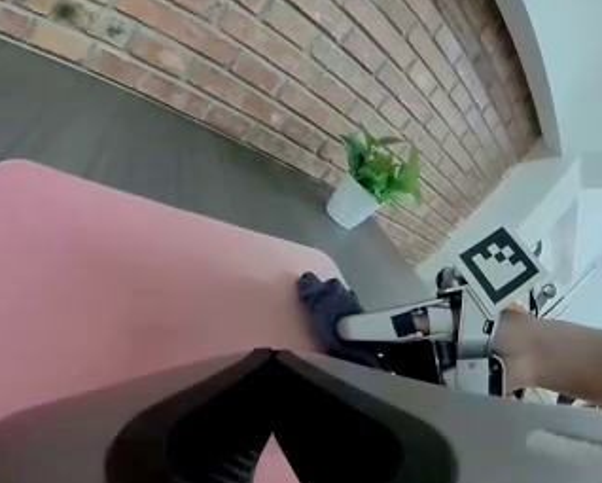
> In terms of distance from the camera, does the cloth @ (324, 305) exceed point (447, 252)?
No
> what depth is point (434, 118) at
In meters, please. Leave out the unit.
0.759
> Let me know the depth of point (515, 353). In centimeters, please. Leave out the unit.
21.5
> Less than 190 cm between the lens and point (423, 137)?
Yes
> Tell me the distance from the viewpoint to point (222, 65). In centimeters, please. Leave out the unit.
47.7
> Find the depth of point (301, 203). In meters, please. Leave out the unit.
0.564
